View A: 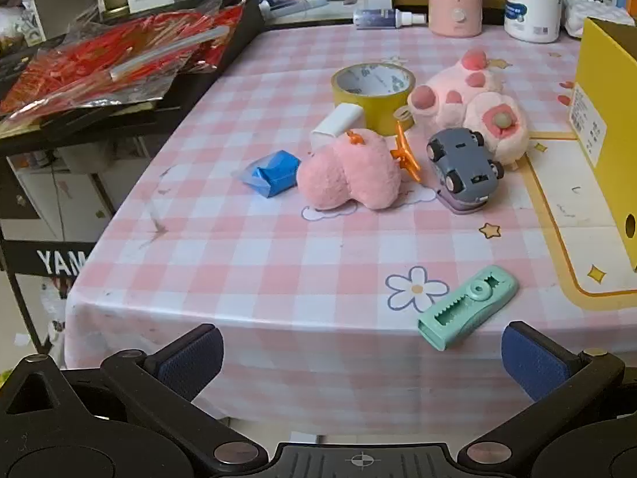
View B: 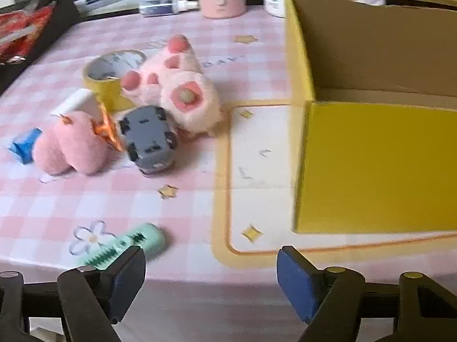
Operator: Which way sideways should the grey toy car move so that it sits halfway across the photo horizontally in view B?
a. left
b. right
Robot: b.
